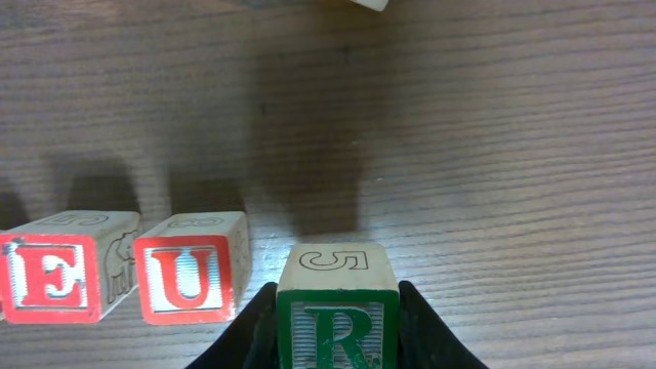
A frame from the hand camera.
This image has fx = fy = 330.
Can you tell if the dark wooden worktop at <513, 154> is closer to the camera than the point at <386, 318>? nope
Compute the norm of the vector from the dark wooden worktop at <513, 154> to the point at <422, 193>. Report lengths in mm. 40 millimeters
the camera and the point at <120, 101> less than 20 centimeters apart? yep
